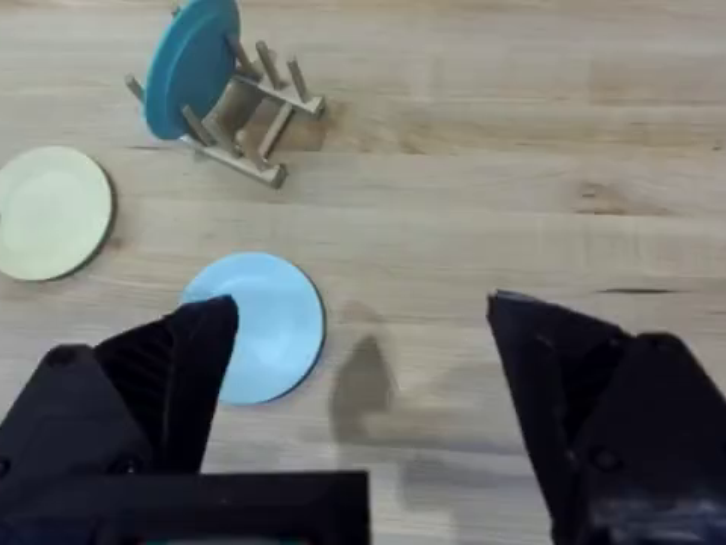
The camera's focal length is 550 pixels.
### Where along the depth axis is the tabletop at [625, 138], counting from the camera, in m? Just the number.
0.431

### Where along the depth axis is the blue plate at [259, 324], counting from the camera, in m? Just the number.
0.419

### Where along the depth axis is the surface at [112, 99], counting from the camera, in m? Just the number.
0.478

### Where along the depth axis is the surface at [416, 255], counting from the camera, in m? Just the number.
0.426

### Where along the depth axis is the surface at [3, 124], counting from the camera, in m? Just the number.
0.481

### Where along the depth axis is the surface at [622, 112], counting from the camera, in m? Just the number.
0.436

